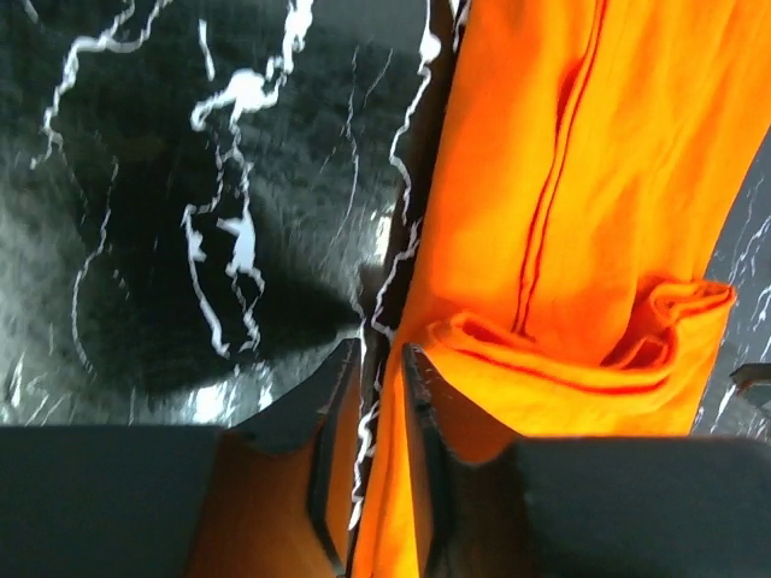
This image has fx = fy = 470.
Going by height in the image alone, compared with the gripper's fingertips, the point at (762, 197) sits higher.
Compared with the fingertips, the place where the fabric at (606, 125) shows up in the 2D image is higher.
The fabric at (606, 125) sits 11.3 cm from the gripper's fingertips.
